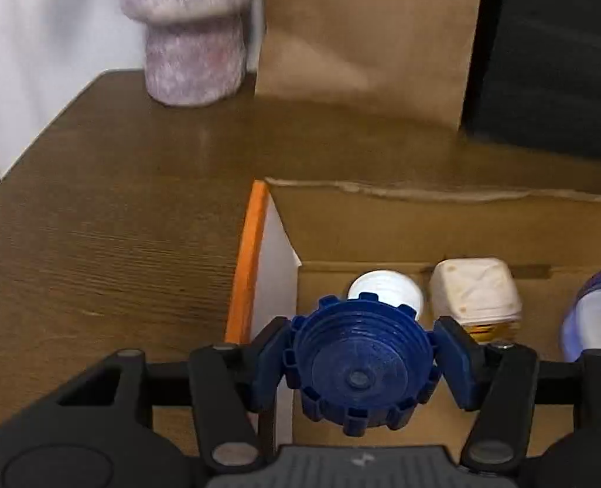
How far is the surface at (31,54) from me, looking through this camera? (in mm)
approximately 508 millimeters

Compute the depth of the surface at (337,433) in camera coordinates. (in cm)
approximately 20.0 centimeters

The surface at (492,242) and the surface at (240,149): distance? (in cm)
approximately 21.9 centimeters

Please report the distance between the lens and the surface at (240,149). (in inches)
approximately 14.4 inches

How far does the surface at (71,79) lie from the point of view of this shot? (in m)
approximately 0.532 meters

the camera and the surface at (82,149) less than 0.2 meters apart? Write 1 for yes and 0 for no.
0

